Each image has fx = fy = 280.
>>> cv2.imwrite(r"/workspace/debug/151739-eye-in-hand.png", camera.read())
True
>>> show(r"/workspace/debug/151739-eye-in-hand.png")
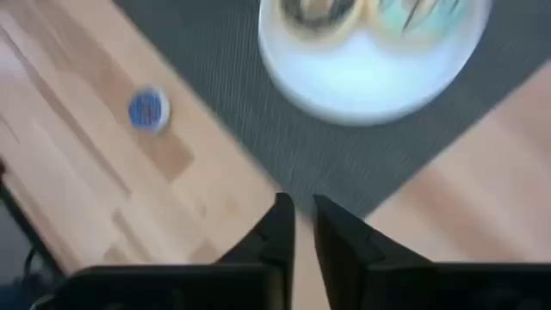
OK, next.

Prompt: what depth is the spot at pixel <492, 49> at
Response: ~0.251 meters

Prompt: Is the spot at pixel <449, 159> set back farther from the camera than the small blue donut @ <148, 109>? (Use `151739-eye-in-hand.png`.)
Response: no

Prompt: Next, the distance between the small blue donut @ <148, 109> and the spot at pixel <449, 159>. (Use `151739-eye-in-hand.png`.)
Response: ~0.314 meters

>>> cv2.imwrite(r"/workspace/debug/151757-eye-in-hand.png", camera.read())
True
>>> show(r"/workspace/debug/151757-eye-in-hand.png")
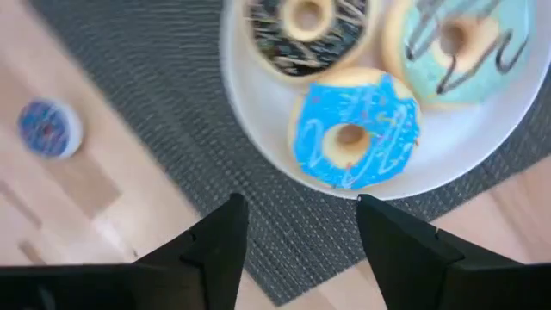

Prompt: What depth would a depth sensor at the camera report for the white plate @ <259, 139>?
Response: ~0.197 meters

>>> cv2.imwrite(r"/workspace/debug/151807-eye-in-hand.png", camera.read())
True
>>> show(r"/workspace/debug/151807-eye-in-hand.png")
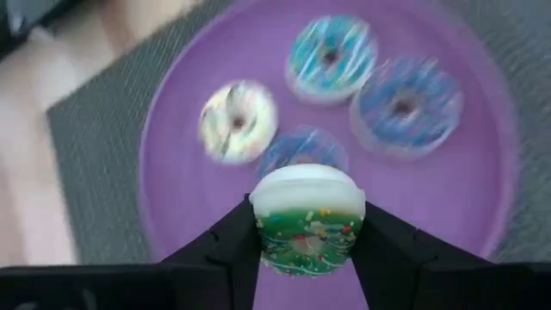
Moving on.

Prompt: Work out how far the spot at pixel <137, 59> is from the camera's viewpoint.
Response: ~0.216 meters

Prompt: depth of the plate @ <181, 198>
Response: ~0.174 meters

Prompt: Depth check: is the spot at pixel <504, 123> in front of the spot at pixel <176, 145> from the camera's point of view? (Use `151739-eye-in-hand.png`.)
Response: yes

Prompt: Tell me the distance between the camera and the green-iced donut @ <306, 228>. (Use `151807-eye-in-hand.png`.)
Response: ~0.082 meters

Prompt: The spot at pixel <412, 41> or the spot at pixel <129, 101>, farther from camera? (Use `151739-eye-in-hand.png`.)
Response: the spot at pixel <129, 101>

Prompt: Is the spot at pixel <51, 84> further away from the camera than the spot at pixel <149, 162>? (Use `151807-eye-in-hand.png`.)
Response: yes

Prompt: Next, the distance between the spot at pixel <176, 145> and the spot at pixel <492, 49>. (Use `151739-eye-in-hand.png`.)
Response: ~0.329 meters

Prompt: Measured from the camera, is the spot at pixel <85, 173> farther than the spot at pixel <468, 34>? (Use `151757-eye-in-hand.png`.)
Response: yes

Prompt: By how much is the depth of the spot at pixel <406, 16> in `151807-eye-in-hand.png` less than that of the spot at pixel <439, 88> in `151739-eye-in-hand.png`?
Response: 0.098 meters

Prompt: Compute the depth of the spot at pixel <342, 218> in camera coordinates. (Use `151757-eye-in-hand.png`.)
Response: ~0.222 meters

